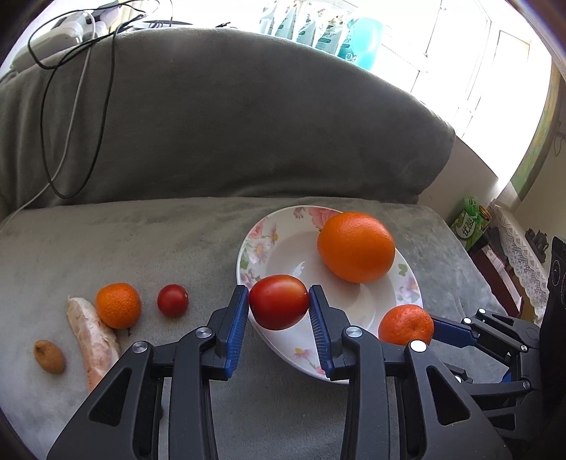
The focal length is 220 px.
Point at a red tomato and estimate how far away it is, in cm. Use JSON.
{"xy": [279, 302], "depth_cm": 10.7}
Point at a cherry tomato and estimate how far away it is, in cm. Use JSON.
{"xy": [172, 300], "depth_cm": 13.9}
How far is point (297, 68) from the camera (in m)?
0.184
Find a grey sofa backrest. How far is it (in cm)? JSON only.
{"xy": [226, 117], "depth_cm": 20.6}
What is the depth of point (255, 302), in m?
0.111
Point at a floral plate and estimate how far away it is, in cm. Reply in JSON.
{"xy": [283, 244], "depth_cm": 20.5}
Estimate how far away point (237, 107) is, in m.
0.201
